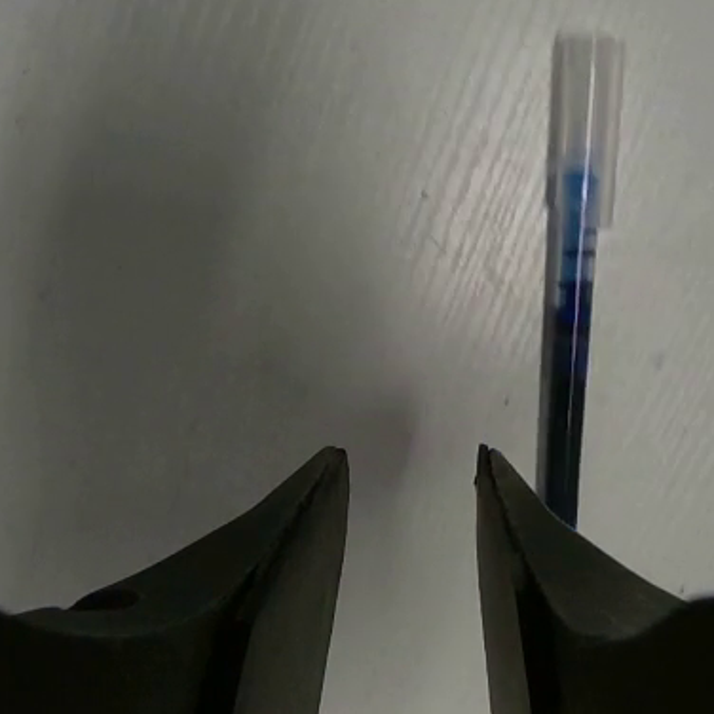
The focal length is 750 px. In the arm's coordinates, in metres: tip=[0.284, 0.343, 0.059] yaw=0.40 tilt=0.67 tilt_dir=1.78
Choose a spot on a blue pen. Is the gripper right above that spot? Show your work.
Blue pen: pixel (585, 69)
Spot straight below the gripper: (391, 408)
Gap right in the image ≈ 0.046 m
Gap up in the image ≈ 0.084 m
Image right, in the arm's axes = (cos(yaw), sin(yaw)) = (cos(0.40), sin(0.40)) = (0.921, 0.389)
Image up, in the arm's axes = (-sin(yaw), cos(yaw)) = (-0.389, 0.921)
Move = gap right × image right + gap up × image up = 0.046 × (0.921, 0.389) + 0.084 × (-0.389, 0.921) = (0.010, 0.095) m
Goal = tip + move = (0.284, 0.343) + (0.010, 0.095) = (0.294, 0.438) m
Length of the move = √(0.010² + 0.095²) = 0.096 m
Lined up (within 0.02 m)? 0.096 ≥ 0.02, so no
